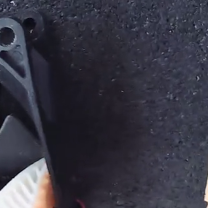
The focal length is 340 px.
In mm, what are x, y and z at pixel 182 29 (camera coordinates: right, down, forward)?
(25, -25, 108)

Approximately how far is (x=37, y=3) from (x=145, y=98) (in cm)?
4.9

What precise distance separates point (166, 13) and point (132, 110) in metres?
0.035

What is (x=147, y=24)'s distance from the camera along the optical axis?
0.352ft

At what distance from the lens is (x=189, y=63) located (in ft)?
0.365

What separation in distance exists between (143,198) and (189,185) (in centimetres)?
1.9

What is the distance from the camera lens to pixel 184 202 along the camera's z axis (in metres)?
0.130

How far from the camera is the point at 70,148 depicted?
0.403ft

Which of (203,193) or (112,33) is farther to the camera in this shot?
(203,193)

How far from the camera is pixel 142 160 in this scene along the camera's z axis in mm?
124

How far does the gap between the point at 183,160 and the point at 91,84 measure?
0.044 metres

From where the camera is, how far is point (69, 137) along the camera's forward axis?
0.121m

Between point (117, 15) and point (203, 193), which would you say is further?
point (203, 193)

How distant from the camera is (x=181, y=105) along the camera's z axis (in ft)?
0.382

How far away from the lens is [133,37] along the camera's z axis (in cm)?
10.9

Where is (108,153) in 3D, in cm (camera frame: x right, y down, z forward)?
(0.2, 1.8, 12.3)

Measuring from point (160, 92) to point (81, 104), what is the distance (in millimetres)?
27

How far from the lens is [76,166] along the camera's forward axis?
0.411ft

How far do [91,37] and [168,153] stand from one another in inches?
1.98

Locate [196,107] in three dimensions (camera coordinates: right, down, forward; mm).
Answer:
(32, 1, 116)
